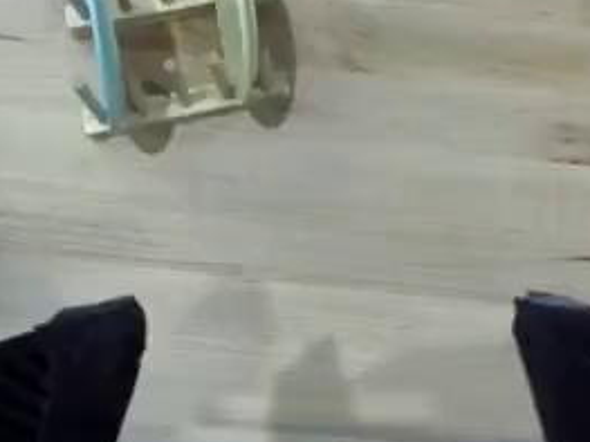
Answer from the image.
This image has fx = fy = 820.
Operator: Could you tell me how far apart the point at (456, 281) and the point at (503, 366) really are? Tell me briefly.
Robot: It comes to 5.8 centimetres.
Operator: i need the depth for the point at (324, 14)
Tell me briefly.
Robot: Its depth is about 52.9 centimetres.
Operator: At what distance from the camera does the point at (5, 57) appear? Tell me briefly.
Robot: About 52.9 centimetres.
Operator: distance from the point at (324, 14) to the point at (236, 180)? Tell me briefly.
Robot: Roughly 12.1 centimetres.
Operator: distance camera the point at (16, 243)
Tell me briefly.
Robot: Depth: 50.6 centimetres.
Operator: I'm wondering how far the point at (476, 207) is from the point at (5, 57). Tell me briefly.
Robot: 31.0 centimetres
